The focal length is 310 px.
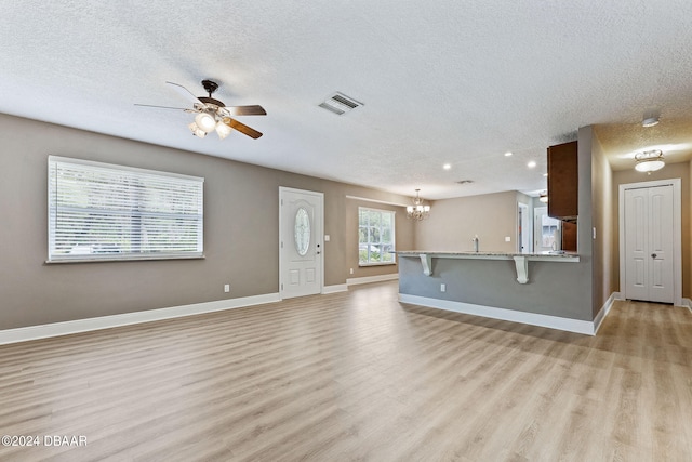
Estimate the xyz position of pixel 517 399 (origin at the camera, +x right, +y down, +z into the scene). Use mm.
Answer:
(1216, 1197, 2232)

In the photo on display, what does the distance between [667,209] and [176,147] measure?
823cm

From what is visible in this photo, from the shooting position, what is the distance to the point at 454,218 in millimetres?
9453

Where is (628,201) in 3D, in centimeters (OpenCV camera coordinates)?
(528, -54, 587)

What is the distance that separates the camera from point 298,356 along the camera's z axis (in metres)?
3.08

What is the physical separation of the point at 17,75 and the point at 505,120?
482 centimetres

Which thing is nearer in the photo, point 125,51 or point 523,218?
point 125,51

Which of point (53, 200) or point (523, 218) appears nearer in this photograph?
point (53, 200)

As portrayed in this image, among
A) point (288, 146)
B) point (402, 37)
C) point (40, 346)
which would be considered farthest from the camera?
point (288, 146)

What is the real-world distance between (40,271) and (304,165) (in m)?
3.88

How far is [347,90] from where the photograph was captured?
298cm

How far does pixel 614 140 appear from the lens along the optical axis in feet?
14.3

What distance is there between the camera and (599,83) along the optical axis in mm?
2844

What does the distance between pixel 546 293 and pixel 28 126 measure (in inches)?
264

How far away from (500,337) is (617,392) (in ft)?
4.53

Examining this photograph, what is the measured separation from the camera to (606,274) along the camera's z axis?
16.3 ft

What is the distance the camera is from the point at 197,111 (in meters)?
2.90

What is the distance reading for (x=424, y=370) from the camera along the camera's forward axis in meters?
2.73

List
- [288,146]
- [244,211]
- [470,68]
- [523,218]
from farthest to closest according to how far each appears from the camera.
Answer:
[523,218] > [244,211] > [288,146] > [470,68]

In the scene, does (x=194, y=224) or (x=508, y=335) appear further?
(x=194, y=224)

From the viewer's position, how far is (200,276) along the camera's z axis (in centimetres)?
502

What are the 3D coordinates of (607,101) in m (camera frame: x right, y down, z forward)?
(2.64, -1.31, 3.19)

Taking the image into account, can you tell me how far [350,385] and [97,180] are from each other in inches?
162
